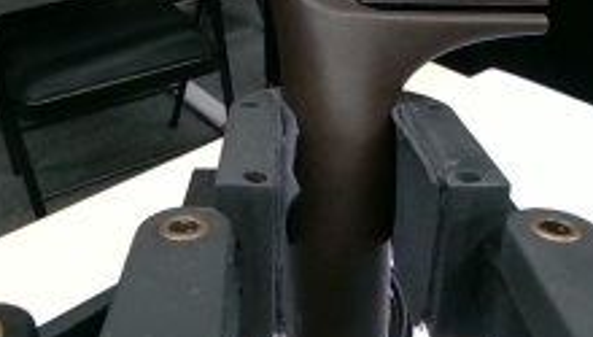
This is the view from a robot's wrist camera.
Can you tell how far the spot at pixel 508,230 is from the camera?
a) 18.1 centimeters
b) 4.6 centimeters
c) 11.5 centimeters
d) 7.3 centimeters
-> d
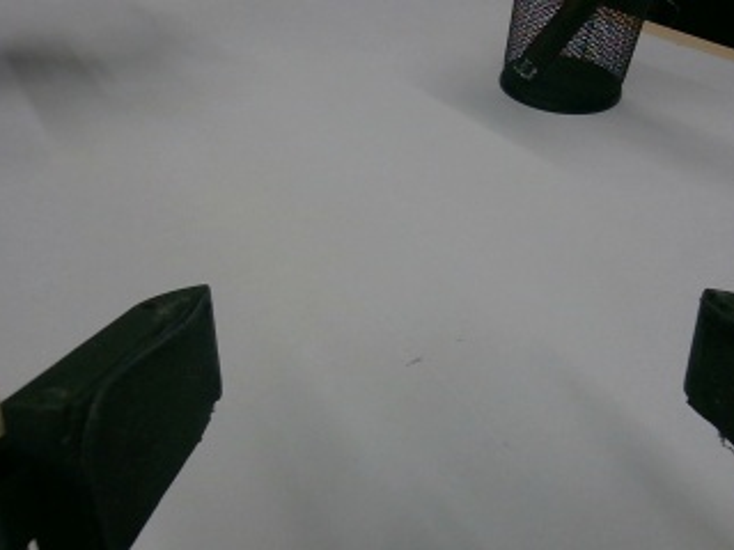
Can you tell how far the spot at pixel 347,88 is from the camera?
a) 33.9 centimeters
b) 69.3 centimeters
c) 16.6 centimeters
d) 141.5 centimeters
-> a
